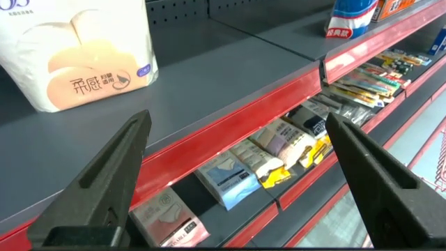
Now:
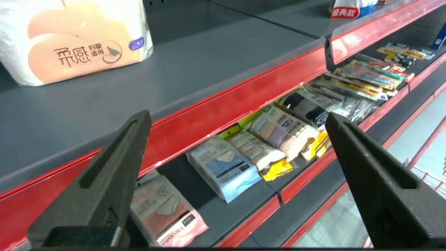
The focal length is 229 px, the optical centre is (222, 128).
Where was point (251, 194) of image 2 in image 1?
[250, 201]
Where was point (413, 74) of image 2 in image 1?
[410, 80]
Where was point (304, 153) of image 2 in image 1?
[301, 161]
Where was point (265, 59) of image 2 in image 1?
[263, 84]
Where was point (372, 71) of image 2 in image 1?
[369, 77]
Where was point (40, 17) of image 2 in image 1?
[59, 54]
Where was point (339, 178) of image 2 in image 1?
[337, 183]
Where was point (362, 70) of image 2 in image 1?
[360, 76]
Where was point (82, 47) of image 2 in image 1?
[95, 77]
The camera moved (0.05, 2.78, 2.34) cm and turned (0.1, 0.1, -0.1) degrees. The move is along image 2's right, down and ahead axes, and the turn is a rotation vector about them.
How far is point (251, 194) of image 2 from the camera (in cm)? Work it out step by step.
Match in image 1: (250, 201)
Lens distortion: small
Corrected for the turn = (250, 201) rotated by (-0.1, -0.1, 0.1) degrees = (249, 201)
Disparity in y = 201 - 194 = 7 px, too small to triangulate
Depth by eye: about 62.3 cm
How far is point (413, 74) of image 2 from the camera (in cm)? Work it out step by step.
Match in image 1: (410, 80)
Lens distortion: small
Corrected for the turn = (410, 80) rotated by (-0.1, -0.1, 0.1) degrees = (409, 81)
Disparity in y = 81 - 74 = 7 px, too small to triangulate
Depth by eye: about 104.2 cm
